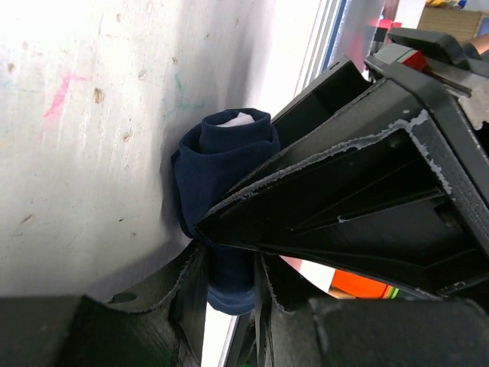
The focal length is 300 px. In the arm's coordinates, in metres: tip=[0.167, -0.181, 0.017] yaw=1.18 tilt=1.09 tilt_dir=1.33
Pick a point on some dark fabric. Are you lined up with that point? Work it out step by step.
Dark fabric: pixel (215, 157)
Going straight down, the gripper lands at: (202, 222)
Offset right in the image ≈ -0.012 m (measured in the arm's xy plane; from this camera angle, the point appears right of the landing spot)
Offset up in the image ≈ 0.056 m
Image right, in the arm's axes = (cos(yaw), sin(yaw)) = (cos(1.18), sin(1.18)) = (0.381, 0.925)
Image up, in the arm's axes = (-sin(yaw), cos(yaw)) = (-0.925, 0.381)
Move = offset right × image right + offset up × image up = -0.012 × (0.381, 0.925) + 0.056 × (-0.925, 0.381) = (-0.056, 0.010) m
Target = tip + move = (0.167, -0.181) + (-0.056, 0.010) = (0.111, -0.171) m
Length of the move = √((-0.056)² + 0.010²) = 0.057 m
Lined up (within 0.02 m)? 0.057 ≥ 0.02, so no
